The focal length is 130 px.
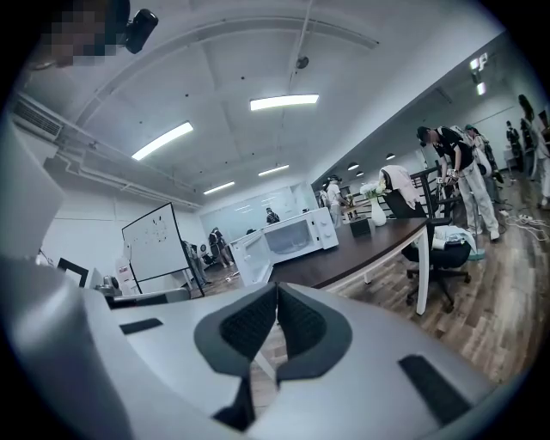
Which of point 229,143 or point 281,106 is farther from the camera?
point 229,143

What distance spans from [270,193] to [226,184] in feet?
6.00

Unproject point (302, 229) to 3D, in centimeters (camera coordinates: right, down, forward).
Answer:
(16.9, 6.8, 87.7)

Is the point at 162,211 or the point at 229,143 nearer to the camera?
the point at 162,211

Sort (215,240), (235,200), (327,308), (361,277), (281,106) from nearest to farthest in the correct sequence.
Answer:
(327,308) < (361,277) < (281,106) < (215,240) < (235,200)

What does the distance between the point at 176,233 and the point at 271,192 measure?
4.22 m

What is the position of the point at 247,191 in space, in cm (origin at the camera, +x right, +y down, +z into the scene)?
(-127.1, -120.5, 528.4)

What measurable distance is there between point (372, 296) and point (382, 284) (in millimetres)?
215

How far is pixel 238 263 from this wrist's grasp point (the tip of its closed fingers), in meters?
0.39

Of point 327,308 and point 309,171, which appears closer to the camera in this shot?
point 327,308

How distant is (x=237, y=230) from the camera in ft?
16.94

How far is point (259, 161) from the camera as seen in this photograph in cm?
537.9

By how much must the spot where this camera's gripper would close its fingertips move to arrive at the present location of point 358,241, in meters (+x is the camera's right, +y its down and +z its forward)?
(0.500, 0.075, 0.601)

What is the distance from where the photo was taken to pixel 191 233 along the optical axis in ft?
15.50

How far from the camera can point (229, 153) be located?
424.9 cm

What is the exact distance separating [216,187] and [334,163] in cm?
453.3

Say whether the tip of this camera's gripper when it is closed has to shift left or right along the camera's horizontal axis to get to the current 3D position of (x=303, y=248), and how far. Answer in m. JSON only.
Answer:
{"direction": "right", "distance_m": 0.178}

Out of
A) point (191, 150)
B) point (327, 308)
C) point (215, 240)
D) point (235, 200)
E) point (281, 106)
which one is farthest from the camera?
point (235, 200)

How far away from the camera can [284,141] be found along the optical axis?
4515mm

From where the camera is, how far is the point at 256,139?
3.98 metres

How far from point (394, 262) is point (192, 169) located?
617.0cm

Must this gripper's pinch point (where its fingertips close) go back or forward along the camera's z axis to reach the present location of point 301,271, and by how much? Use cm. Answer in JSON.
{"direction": "forward", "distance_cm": 49.8}

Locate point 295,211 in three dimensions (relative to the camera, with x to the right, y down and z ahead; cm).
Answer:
(74.0, -33.6, 534.2)

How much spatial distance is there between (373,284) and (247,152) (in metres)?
5.26

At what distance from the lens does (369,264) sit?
0.47m

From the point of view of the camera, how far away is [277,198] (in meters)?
5.33

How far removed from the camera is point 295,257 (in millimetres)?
836
